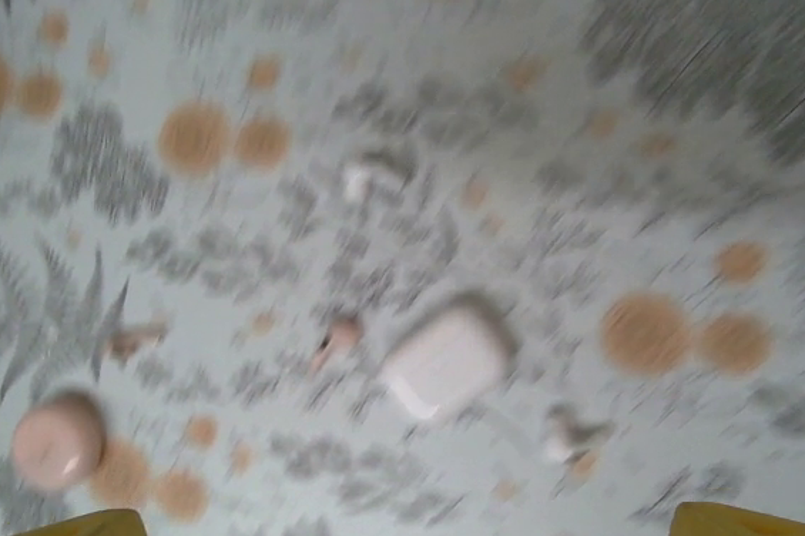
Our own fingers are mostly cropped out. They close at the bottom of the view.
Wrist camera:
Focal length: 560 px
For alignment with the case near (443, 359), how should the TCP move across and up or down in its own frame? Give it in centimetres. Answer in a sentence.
The sideways and vertical offset from the gripper's axis to the case near (443, 359) is 2.0 cm right and 5.7 cm down.
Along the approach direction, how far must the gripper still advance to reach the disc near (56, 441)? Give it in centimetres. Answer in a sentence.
The along-axis distance from the fingertips to the disc near (56, 441) works out to 18.0 cm.
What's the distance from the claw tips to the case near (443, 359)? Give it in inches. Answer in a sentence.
The case near (443, 359) is located 6.7 in from the end effector's fingertips.
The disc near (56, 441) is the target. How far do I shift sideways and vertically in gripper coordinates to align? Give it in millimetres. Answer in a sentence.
The in-plane displacement from the gripper axis to the disc near (56, 441) amounts to 191 mm left and 119 mm down.
